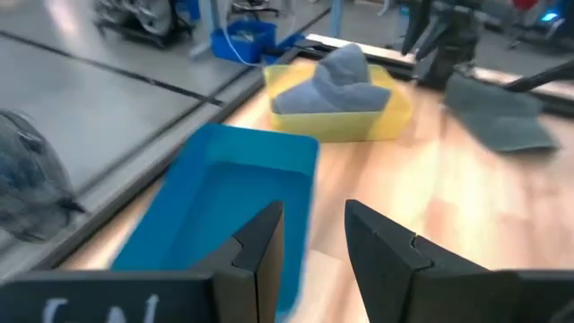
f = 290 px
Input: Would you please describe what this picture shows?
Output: A black gripper is held over a light wooden table with an empty blue bin, a yellow bin holding grey fabric, and another piece of dark greyish fabric nearby.
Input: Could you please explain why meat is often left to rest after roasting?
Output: Resting lets the juices settle back through the meat, so less is lost when it is carved.
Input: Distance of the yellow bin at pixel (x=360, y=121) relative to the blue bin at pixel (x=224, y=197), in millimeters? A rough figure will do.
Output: 262
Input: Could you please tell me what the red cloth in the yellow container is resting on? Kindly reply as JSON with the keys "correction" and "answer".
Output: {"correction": "The cloth in the yellow container is grey, not red.", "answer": "It is resting in the yellow container, which sits on a wooden surface."}
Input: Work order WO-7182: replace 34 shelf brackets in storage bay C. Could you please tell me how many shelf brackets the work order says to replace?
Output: The work order says to replace 34 shelf brackets.
